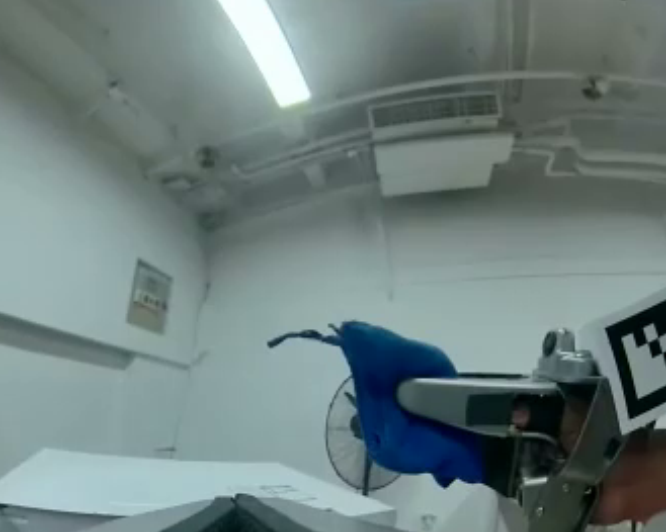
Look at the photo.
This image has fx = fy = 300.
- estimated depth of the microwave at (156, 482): 0.8 ft
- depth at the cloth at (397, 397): 0.7 ft
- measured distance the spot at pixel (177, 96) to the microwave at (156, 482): 8.4 ft
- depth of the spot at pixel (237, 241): 10.1 ft
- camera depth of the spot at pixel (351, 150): 8.6 ft
